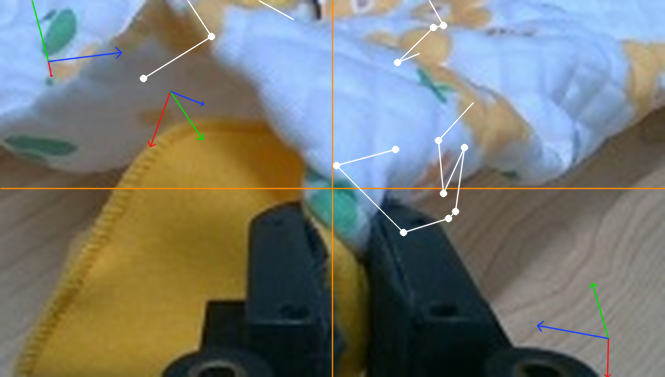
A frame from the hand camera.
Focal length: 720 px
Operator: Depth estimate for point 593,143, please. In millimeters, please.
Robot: 187 mm
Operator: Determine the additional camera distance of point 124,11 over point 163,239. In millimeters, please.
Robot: 68 mm
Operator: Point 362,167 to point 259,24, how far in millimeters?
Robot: 29 mm
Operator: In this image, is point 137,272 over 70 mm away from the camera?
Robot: Yes
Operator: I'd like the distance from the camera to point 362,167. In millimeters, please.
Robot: 104 mm
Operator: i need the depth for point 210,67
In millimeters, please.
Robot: 118 mm
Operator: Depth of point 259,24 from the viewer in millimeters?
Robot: 113 mm
